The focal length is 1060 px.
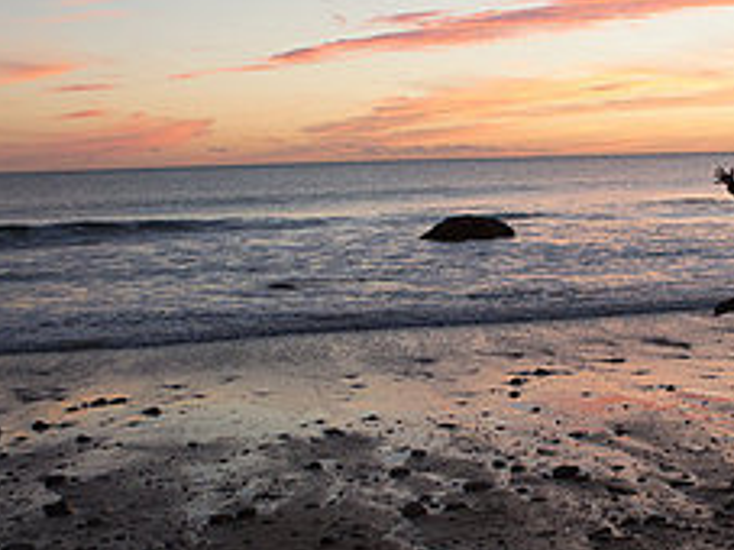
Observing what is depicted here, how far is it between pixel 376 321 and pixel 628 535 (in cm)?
1222

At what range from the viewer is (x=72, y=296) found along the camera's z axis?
2609cm

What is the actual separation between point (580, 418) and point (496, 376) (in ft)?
9.00

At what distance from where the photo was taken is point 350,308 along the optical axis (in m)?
21.4

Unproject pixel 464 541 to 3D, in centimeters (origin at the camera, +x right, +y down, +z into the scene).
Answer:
(70, 189, 748)

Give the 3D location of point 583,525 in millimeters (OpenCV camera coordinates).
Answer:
(1580, 1840, 7583)

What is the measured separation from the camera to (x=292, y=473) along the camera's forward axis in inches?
378

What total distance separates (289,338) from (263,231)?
35720 millimetres

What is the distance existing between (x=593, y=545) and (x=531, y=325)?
445 inches

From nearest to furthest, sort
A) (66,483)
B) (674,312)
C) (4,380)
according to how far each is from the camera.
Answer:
(66,483) < (4,380) < (674,312)

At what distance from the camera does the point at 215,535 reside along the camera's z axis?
811 cm

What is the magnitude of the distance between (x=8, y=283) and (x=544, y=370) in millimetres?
19714

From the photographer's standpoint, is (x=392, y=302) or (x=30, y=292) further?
(x=30, y=292)

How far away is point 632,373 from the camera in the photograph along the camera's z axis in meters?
13.2

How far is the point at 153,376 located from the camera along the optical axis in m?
14.9

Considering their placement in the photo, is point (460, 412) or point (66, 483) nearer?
point (66, 483)

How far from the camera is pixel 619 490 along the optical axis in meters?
8.32

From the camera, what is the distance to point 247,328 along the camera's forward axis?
1935cm

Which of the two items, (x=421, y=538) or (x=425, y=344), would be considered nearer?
(x=421, y=538)

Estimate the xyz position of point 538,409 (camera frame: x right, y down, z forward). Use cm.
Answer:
(189, 148, 1150)

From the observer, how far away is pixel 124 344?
18.0 meters

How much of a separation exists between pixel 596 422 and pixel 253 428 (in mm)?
3578

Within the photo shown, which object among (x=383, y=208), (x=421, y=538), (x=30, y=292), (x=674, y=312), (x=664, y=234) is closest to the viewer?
(x=421, y=538)
